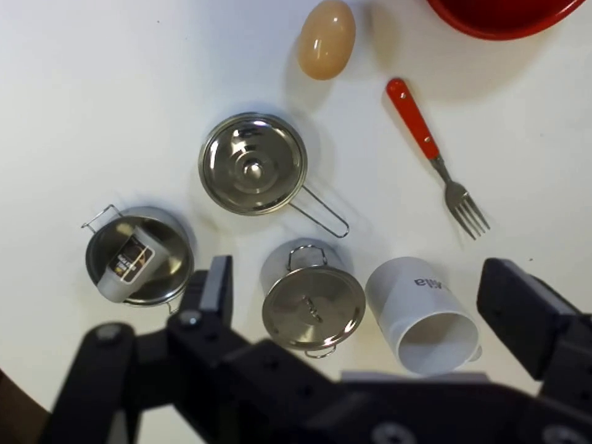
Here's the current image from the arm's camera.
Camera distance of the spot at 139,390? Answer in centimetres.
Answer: 10.6 cm
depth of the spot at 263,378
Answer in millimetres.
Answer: 88 mm
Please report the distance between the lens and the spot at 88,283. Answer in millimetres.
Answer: 457 mm
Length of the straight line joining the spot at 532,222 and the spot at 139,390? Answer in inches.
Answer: 19.3 in
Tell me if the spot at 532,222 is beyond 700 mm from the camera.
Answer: no
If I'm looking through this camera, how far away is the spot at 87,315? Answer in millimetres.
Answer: 474 mm
